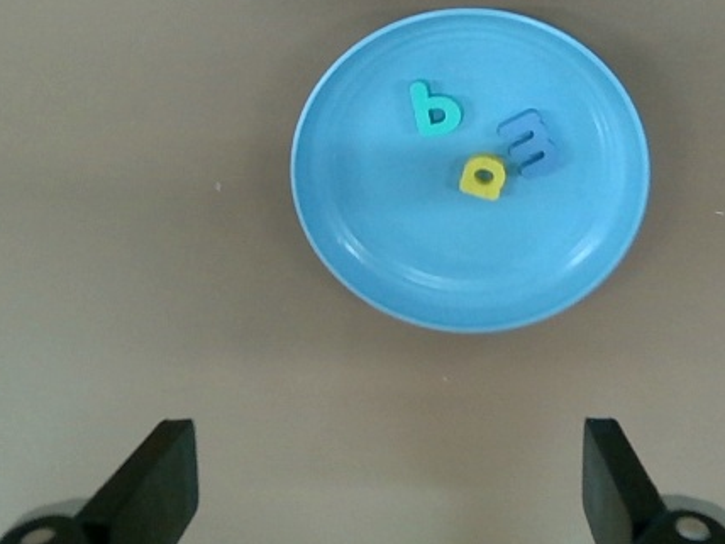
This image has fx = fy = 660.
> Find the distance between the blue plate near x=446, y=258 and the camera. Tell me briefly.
The blue plate near x=446, y=258 is at a depth of 405 millimeters.
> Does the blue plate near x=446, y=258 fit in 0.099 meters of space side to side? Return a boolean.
false
